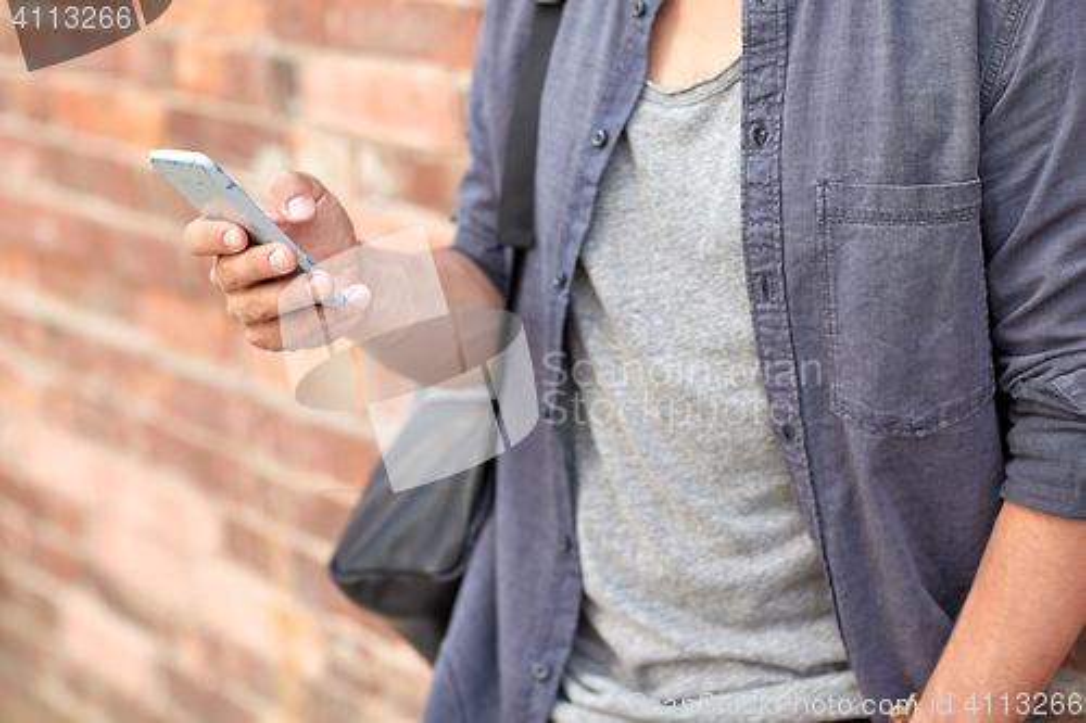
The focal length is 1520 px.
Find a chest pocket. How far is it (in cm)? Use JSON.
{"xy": [904, 305], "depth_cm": 83.9}
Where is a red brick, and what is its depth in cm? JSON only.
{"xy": [385, 100], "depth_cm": 131.2}
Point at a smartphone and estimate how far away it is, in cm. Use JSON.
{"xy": [226, 203], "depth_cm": 83.8}
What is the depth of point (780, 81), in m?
0.85
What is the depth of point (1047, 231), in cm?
81.4
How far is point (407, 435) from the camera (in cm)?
117.3
